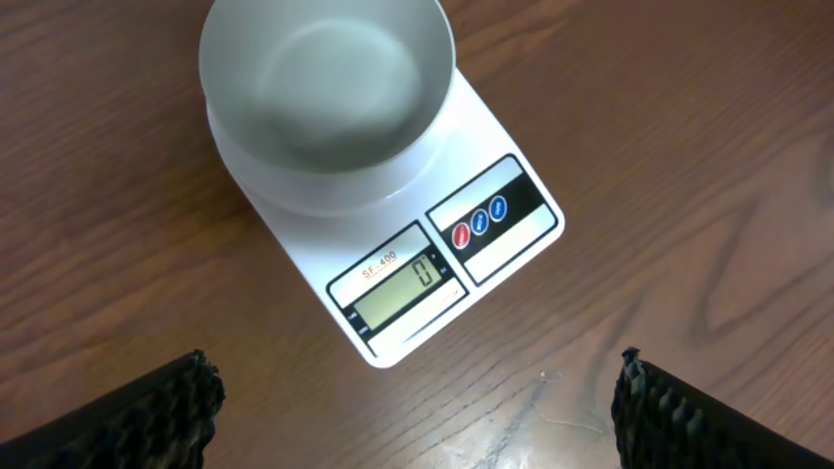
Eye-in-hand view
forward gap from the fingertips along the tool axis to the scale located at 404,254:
0.15 m
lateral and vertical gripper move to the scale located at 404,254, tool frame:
0.01 m left / 0.05 m down
